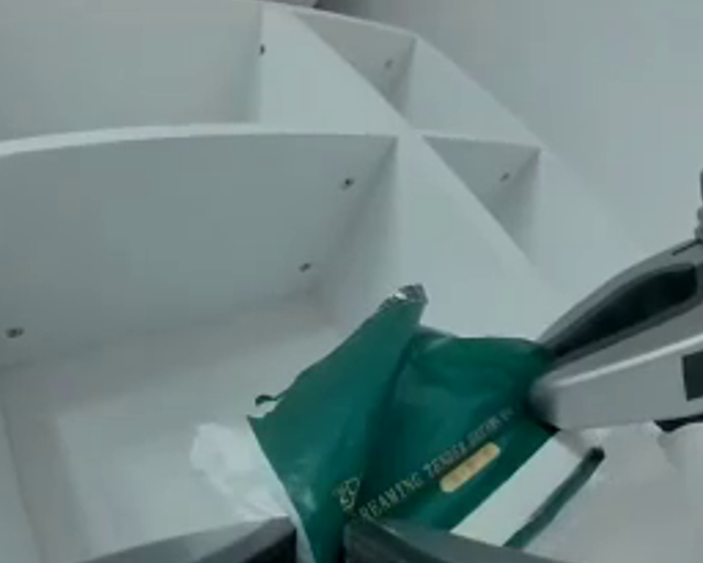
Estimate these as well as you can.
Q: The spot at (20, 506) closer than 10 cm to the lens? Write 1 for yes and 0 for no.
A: 0
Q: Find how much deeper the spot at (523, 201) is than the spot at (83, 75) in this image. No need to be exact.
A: It's 15 cm farther away.
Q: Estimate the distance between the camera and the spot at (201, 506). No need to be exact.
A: Somewhere near 33 cm.
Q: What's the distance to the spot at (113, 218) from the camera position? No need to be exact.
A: 28 cm or so.
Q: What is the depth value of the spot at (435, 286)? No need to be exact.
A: Depth: 39 cm.
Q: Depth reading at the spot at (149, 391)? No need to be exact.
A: Maybe 38 cm.
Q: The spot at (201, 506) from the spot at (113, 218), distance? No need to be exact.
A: Around 26 cm, point to point.
